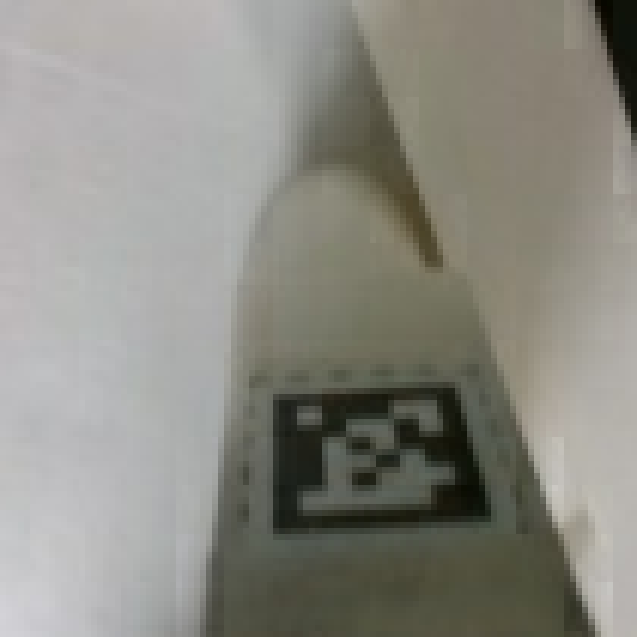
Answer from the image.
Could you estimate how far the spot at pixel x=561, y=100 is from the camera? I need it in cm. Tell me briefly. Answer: Depth: 12.6cm.
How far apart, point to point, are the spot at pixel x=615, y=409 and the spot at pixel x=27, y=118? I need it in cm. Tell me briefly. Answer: ~9.2cm
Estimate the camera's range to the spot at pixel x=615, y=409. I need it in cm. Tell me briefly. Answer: The spot at pixel x=615, y=409 sits about 13.5cm away.
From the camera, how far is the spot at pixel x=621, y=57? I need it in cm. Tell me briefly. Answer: Depth: 15.4cm.
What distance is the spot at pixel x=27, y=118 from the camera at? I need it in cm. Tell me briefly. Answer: The spot at pixel x=27, y=118 sits about 14.9cm away.
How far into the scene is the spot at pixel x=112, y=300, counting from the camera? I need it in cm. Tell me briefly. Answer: Its depth is about 15.5cm.
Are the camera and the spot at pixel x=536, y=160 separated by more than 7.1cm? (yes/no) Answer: yes
